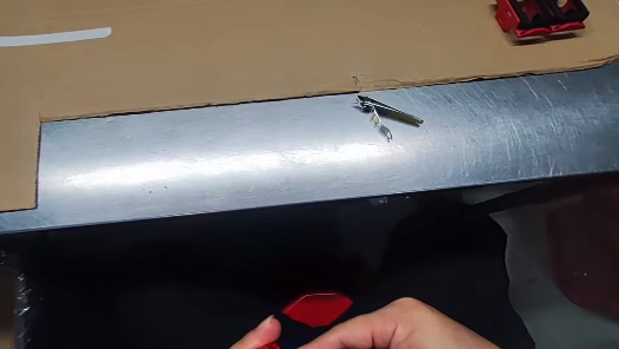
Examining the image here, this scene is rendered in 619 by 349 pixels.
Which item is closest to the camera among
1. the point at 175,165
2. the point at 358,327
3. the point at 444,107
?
the point at 358,327

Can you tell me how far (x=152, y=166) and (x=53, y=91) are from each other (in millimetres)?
134

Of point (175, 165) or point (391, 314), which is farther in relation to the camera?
point (175, 165)

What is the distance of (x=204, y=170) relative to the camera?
0.303 metres

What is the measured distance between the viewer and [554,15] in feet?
1.160

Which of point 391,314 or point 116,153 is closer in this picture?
point 391,314

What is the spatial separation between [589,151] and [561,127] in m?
0.034

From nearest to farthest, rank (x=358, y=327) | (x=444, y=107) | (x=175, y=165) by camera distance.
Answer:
(x=358, y=327) → (x=175, y=165) → (x=444, y=107)

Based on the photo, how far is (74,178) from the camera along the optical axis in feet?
0.963

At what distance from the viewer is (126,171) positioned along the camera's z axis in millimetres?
298

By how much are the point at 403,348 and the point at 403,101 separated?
24.8 cm

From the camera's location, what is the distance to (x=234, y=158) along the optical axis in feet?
1.010

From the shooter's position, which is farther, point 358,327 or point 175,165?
point 175,165

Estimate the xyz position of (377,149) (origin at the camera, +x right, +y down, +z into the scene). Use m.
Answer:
(0.055, -0.027, 0.317)

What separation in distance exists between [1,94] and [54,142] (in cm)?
8.4

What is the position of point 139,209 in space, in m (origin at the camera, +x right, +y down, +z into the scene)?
(-0.138, 0.037, 0.289)

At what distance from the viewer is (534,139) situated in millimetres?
330

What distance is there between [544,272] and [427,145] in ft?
3.442

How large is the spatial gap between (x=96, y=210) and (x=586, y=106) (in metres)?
0.428

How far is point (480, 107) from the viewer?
0.337 m

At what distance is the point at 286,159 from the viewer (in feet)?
1.018

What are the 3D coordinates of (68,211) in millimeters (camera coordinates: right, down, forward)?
(-195, 40, 282)

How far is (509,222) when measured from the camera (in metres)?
1.130
